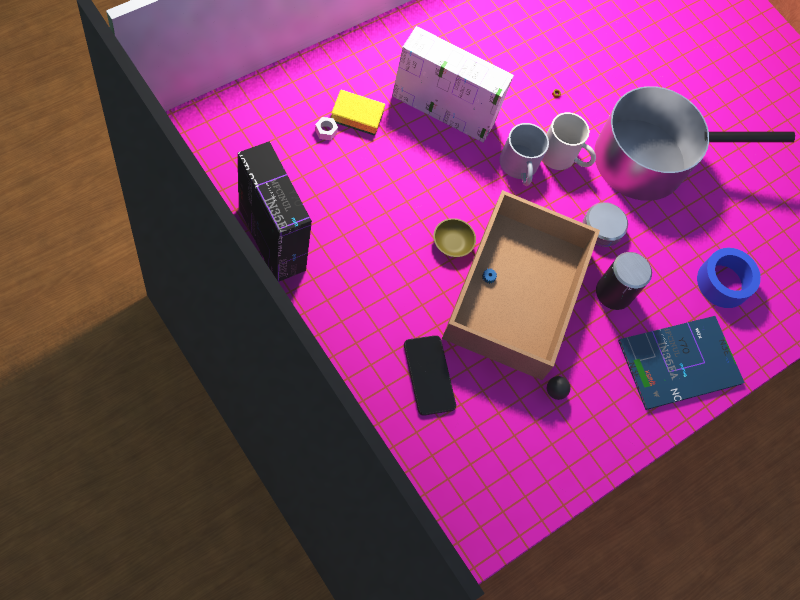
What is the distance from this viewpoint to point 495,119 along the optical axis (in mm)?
2009

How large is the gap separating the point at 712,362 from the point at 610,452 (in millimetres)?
278

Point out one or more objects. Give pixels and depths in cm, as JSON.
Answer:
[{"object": "pot", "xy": [659, 142], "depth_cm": 207.1}, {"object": "nut", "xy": [327, 123], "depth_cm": 197.2}]

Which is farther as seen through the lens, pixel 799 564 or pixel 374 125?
pixel 799 564

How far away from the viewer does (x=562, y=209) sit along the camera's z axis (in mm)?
1979

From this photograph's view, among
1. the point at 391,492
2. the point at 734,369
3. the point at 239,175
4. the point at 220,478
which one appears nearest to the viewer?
the point at 391,492

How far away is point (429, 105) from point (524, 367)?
57.2 centimetres

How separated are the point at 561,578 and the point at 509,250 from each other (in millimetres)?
1002

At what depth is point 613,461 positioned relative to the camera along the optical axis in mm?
1783

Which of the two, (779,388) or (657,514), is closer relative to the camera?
(657,514)

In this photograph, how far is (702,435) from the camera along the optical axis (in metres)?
2.71

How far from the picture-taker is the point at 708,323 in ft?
6.27

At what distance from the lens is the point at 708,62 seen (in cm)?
218.0

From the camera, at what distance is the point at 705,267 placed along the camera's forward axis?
1924mm

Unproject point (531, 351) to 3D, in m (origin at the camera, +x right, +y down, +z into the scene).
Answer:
(0.244, 0.096, 1.844)

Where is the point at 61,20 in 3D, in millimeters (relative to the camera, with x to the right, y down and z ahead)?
(-1006, -831, 2954)

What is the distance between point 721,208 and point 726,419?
90.4cm

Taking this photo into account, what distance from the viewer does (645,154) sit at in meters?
2.05
